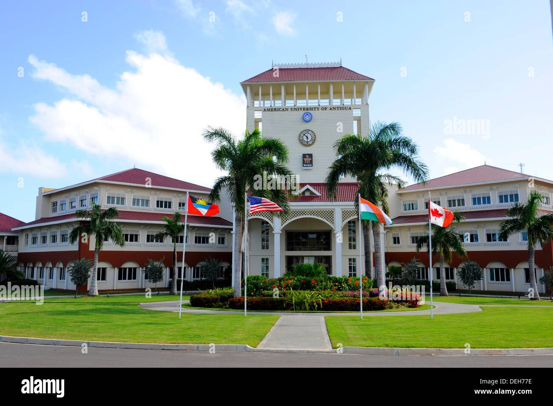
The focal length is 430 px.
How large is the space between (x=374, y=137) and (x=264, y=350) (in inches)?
723

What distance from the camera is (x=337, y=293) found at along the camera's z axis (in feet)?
79.2

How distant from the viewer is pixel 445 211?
65.7 ft

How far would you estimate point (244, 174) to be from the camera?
24.7 m

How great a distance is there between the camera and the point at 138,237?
42.3 m

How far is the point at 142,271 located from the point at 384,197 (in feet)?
83.8

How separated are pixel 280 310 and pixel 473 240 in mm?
27286

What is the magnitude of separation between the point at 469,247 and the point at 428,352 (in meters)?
34.0

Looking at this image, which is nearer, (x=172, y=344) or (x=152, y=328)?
(x=172, y=344)

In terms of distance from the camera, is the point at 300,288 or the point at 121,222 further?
the point at 121,222

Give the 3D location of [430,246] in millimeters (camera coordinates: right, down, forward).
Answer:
(6761, 1926, 18938)

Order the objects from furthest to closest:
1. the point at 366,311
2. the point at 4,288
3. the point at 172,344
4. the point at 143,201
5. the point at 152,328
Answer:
the point at 143,201 > the point at 4,288 > the point at 366,311 > the point at 152,328 > the point at 172,344

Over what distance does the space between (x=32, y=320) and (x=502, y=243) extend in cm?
3783

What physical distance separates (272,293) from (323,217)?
39.4 ft

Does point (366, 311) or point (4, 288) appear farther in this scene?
point (4, 288)

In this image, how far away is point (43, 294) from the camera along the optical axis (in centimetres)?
3538

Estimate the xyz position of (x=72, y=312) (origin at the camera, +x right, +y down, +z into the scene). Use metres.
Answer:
(-9.52, 5.11, 20.06)

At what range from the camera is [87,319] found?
674 inches

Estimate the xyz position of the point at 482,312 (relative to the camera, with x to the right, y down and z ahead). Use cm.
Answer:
(1020, 544, 2136)

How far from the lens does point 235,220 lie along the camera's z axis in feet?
102

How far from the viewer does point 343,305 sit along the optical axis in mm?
22531

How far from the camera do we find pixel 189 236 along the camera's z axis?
4541 cm
